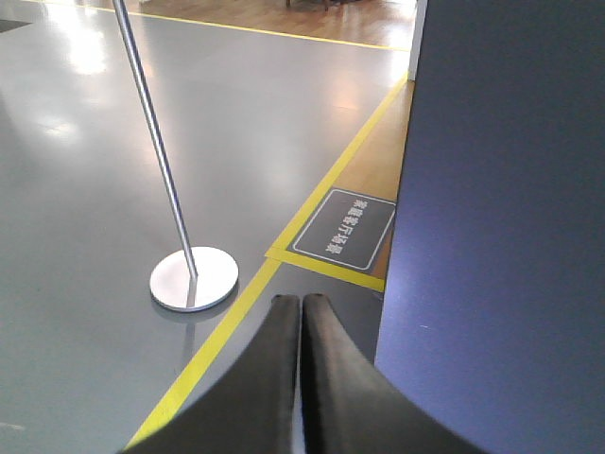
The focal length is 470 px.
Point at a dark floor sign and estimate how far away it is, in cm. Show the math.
Location: (345, 231)
Edges: (311, 217), (383, 238)
Span in pixels = √((383 - 311)² + (238 - 217)²) = 75 px
True span ≈ 29.3 cm
Distance = focal length × true span / span in pixels = 470 × 29.3 / 75 = 183.6 cm
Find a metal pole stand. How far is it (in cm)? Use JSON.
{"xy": [180, 288], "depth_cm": 147.3}
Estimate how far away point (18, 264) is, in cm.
163.0
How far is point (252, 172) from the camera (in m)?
2.138
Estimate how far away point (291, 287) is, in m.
1.530
